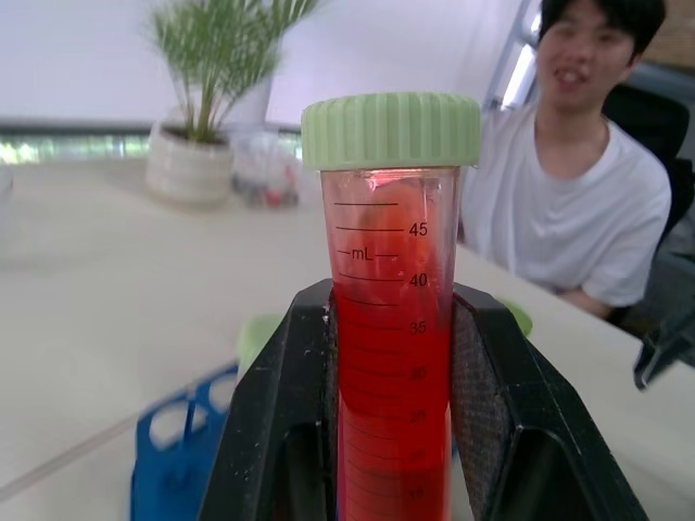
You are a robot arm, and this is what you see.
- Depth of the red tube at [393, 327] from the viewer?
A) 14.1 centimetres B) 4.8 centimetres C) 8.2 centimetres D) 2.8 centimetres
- C
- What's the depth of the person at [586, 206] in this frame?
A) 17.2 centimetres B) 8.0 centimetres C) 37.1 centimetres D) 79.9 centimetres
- D
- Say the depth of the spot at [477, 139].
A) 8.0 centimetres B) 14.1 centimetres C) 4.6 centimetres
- A
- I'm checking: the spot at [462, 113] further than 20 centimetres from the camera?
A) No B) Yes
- A
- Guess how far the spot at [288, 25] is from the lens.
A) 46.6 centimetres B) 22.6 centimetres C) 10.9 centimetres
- A
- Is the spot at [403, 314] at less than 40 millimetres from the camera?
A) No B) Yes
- A
